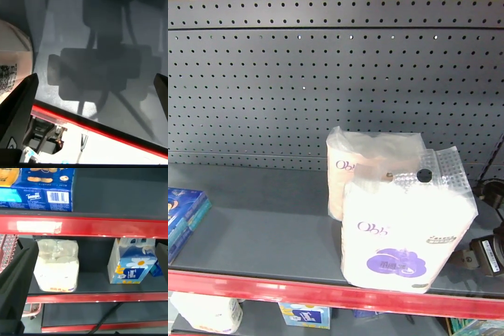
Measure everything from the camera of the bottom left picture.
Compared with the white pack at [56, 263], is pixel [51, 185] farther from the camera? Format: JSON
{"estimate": false}
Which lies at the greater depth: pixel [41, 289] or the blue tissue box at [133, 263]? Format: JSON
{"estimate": "pixel [41, 289]"}
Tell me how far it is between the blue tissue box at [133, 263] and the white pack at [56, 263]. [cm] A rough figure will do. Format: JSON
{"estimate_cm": 29}
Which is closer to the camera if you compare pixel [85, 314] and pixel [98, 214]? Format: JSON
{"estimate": "pixel [98, 214]"}
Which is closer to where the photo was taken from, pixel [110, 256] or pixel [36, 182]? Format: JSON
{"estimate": "pixel [36, 182]"}
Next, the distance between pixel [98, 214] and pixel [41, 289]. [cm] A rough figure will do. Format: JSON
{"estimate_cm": 50}
